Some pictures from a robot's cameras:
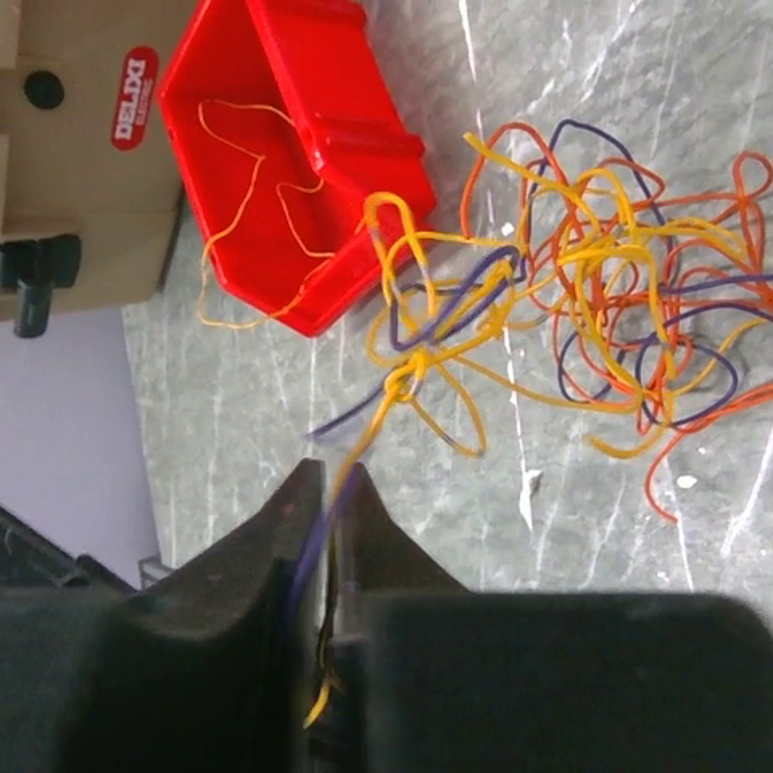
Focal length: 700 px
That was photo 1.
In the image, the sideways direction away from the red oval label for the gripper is right.
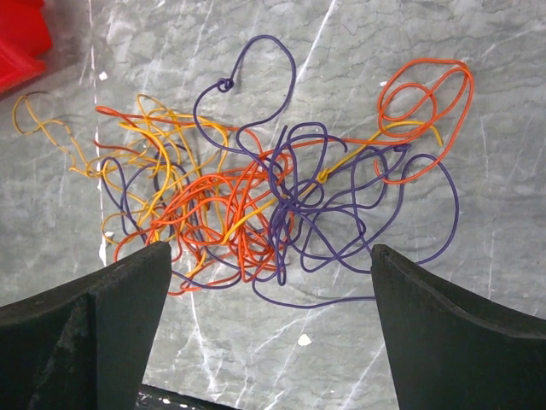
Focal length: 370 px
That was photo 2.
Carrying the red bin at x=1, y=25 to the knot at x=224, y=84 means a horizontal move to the right in the frame.
